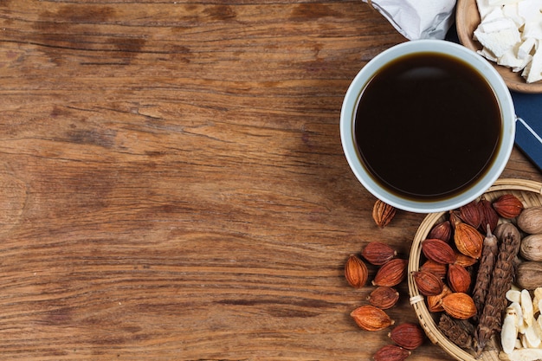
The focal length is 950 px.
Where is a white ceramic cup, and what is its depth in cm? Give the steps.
Pixel: (449, 52)
Edges: (340, 132), (515, 118)
Apparent span = √((515 - 340)² + (132 - 118)²) = 176 px
True span ≈ 11.2 cm
Depth = focal length · true span / apparent span = 950 · 11.2 / 176 = 60.5 cm
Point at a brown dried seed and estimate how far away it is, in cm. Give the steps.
Pixel: (371, 318)
Edges: (350, 313), (393, 323)
Apparent span = √((393 - 350)² + (323 - 313)²) = 44 px
True span ≈ 3.1 cm
Depth = focal length · true span / apparent span = 950 · 3.1 / 44 = 66.9 cm
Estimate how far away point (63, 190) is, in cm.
69.5
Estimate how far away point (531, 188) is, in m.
0.633
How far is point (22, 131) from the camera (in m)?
0.698
